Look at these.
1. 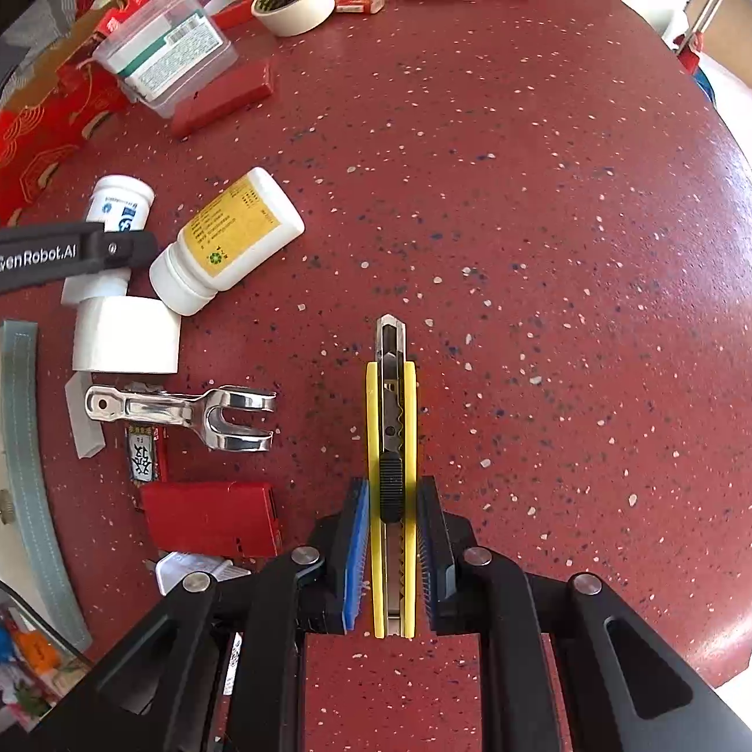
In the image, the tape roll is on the left.
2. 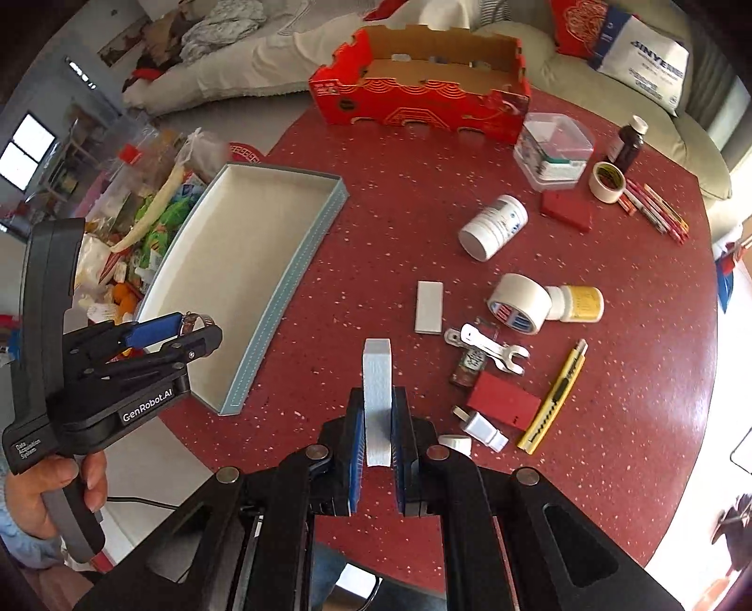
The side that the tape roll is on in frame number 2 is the right.
